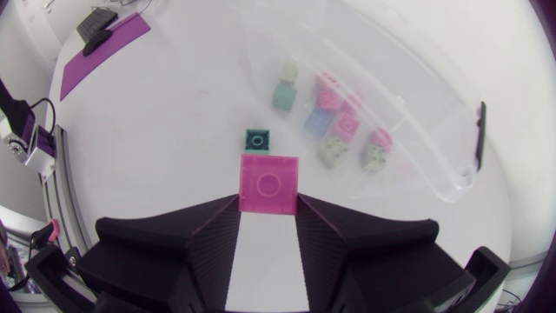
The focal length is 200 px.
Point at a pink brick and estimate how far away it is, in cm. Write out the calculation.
Pixel: (269, 170)
Endpoints: (240, 182), (297, 186)
Apparent size = sqrt((297 - 240)^2 + (186 - 182)^2) = 57 px
Actual size ≈ 2.7 cm
Depth = focal length * actual size / apparent size = 200 * 2.7 / 57 = 9.5 cm
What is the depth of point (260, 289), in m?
0.19
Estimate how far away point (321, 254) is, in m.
0.06
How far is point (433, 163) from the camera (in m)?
0.08
